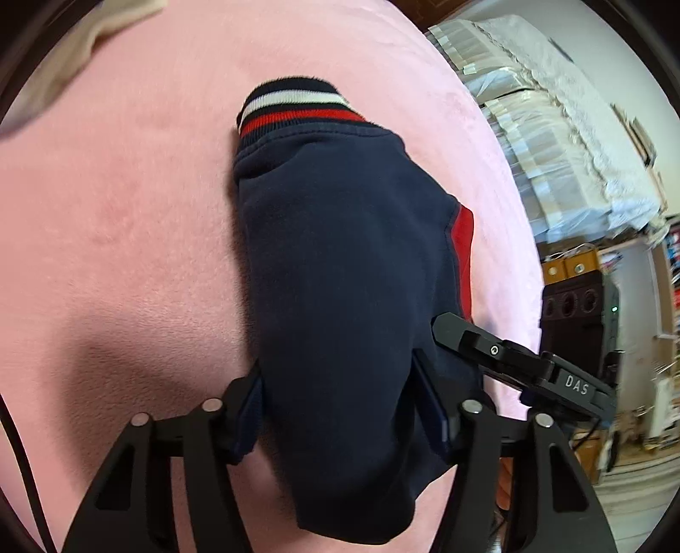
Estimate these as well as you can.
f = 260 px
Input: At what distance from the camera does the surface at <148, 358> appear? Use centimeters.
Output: It's about 8 centimeters away.
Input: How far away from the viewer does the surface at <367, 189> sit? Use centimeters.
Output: Approximately 10 centimeters.
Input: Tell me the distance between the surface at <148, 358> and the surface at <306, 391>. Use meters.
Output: Roughly 0.07 meters.
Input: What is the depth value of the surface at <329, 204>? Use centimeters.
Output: The camera is 10 centimeters from the surface at <329, 204>.
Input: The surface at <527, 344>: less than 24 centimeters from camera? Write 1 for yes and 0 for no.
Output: 0
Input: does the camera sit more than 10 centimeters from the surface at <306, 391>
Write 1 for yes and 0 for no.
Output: 0
